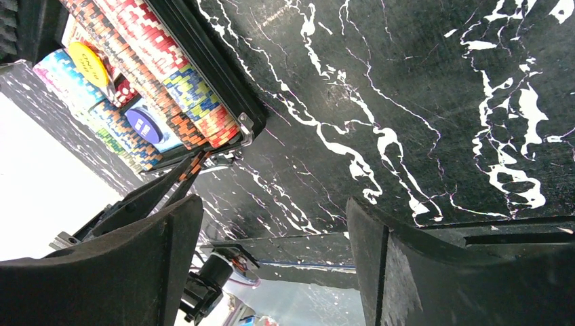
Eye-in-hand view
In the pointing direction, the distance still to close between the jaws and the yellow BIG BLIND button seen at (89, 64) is 7.7 inches.
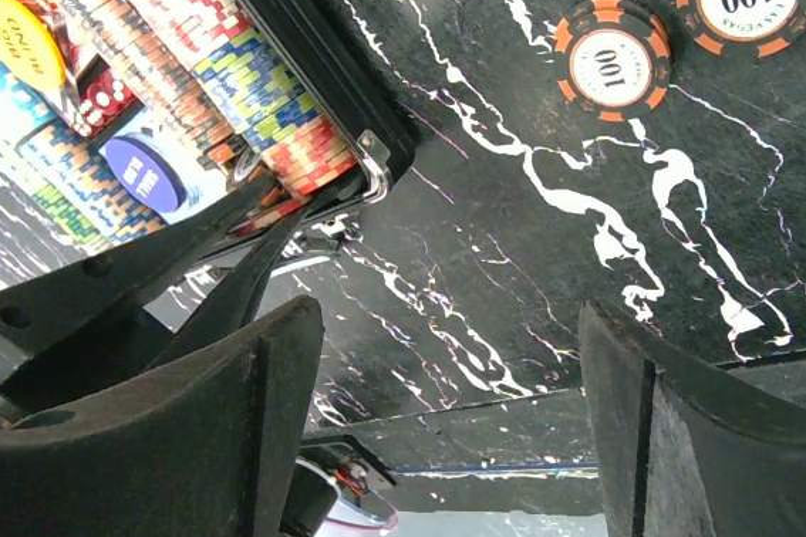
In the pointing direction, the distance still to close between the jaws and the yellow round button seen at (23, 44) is 7.1 inches.
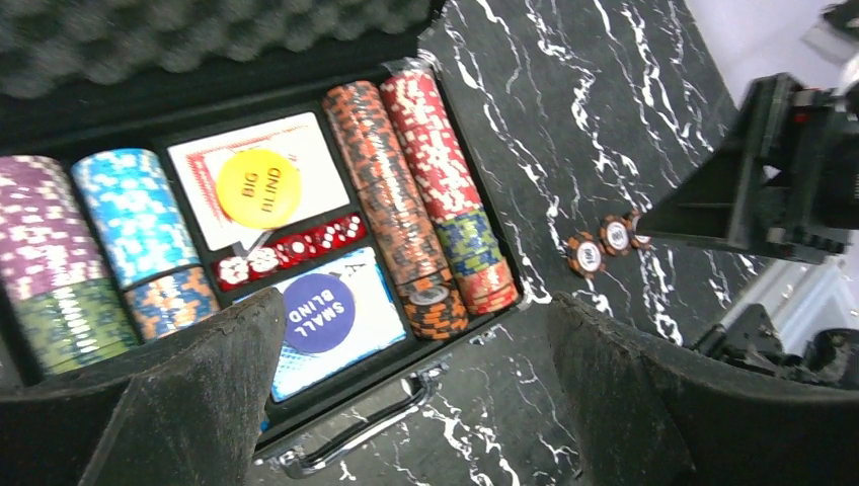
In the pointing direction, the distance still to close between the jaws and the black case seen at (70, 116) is 4.4 inches.
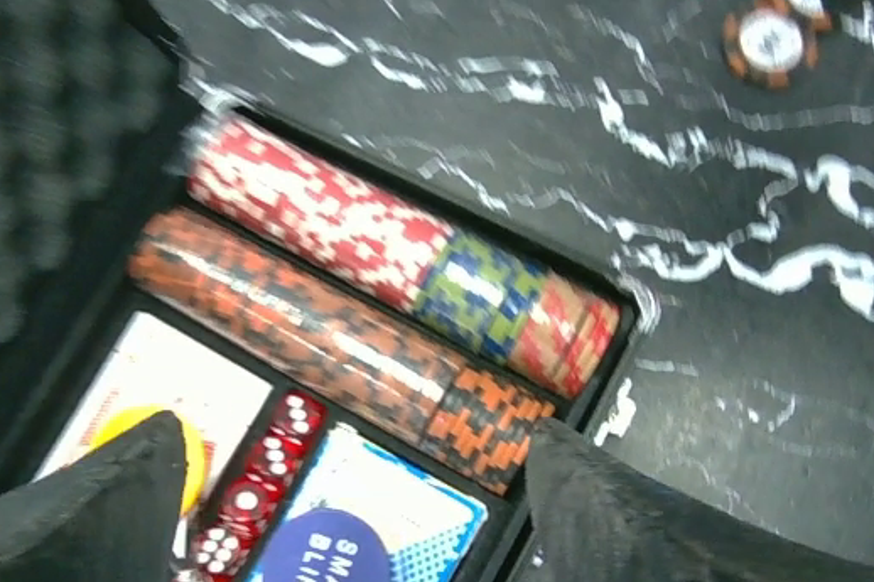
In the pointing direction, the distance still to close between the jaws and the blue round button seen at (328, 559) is 1.0 inches.
